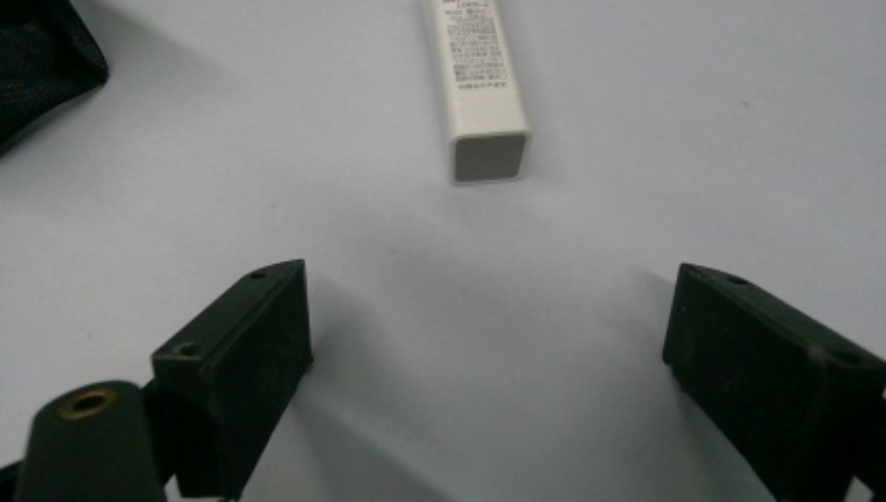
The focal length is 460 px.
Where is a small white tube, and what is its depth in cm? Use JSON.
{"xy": [487, 126], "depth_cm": 10.5}
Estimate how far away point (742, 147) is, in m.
0.128
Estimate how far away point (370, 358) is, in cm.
10.0
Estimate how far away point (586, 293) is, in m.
0.107
